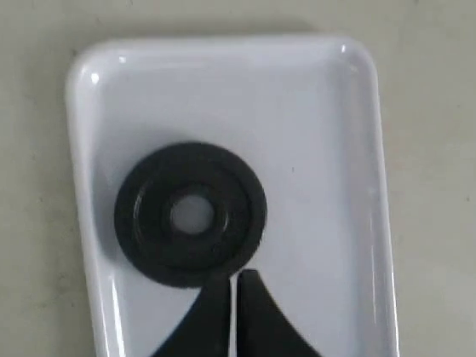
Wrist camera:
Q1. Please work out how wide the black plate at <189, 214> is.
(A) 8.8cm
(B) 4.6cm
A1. (A) 8.8cm

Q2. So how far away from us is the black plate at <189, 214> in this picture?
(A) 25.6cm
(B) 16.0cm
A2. (A) 25.6cm

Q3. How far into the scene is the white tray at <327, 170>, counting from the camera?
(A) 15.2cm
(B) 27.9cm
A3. (B) 27.9cm

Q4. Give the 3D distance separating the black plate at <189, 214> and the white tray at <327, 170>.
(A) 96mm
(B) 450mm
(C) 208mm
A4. (A) 96mm

